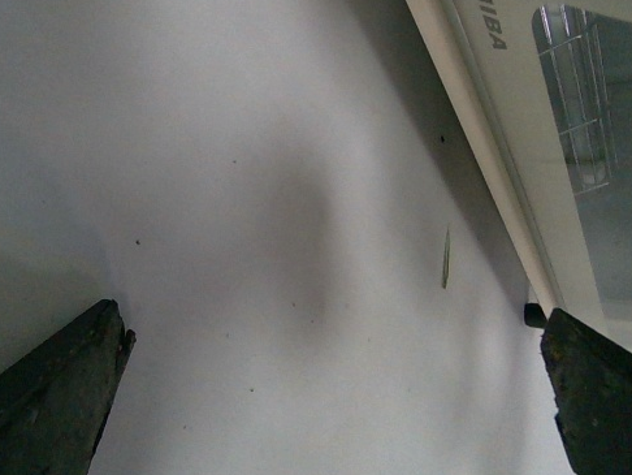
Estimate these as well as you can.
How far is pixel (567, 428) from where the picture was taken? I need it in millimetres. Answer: 95
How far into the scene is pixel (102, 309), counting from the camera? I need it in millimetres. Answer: 92
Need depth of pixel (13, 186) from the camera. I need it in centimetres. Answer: 8.2
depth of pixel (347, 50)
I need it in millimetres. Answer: 171
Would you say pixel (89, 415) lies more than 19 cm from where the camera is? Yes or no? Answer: No
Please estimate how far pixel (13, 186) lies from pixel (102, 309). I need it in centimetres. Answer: 2.6
